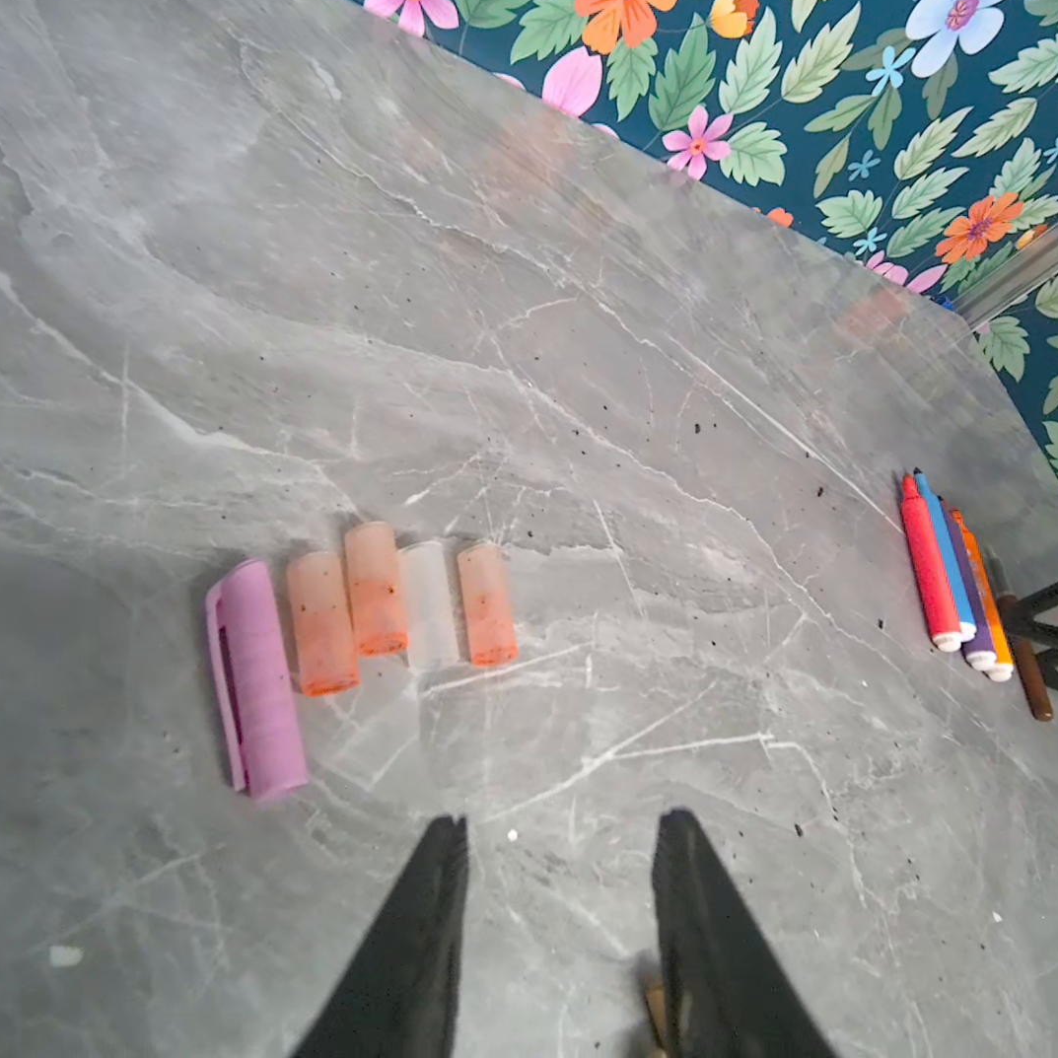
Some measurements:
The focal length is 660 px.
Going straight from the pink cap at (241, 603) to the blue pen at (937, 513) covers 42.5 cm.
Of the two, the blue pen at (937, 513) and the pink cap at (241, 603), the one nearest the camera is the pink cap.
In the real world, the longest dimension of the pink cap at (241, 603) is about 5.6 cm.
